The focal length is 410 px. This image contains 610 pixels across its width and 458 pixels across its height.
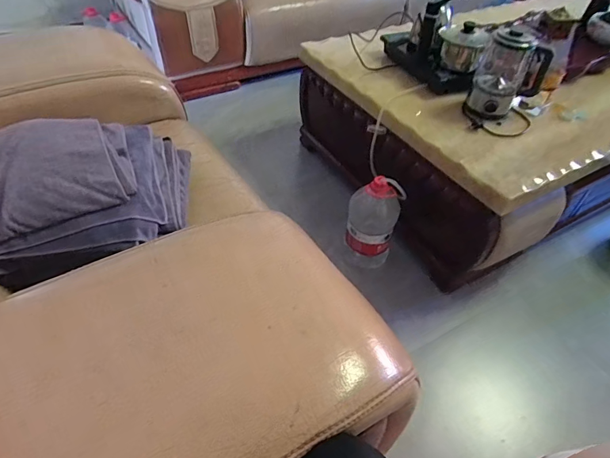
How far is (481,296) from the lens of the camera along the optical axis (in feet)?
5.194

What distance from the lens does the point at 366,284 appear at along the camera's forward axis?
58.54 inches

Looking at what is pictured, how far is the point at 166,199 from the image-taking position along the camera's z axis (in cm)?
85.4

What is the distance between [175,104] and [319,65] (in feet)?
2.004

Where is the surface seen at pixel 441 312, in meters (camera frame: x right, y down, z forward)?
(0.451, 0.278, 1.369)

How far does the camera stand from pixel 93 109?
3.848 feet

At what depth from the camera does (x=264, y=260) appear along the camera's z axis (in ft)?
2.308

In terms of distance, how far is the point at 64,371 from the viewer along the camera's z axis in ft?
1.741

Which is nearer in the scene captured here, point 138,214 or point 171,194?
point 138,214

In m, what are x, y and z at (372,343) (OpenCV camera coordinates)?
(0.105, 0.177, 0.639)

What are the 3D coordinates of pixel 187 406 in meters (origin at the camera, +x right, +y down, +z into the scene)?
(-0.143, 0.217, 0.505)

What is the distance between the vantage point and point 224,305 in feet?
1.992

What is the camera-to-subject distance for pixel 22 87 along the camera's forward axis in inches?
43.82

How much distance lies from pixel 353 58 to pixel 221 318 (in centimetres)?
124.0

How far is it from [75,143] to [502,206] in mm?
1005

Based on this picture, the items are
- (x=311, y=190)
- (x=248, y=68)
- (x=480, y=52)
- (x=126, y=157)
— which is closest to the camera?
(x=126, y=157)

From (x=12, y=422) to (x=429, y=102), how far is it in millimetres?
1380

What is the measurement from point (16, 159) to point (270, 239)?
1.634 ft

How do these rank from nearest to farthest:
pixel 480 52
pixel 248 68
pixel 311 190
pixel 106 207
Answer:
pixel 106 207
pixel 480 52
pixel 311 190
pixel 248 68

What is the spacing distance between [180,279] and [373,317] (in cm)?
32.5

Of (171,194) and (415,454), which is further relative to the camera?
(415,454)

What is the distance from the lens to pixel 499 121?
1.303 m

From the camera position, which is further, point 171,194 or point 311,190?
point 311,190
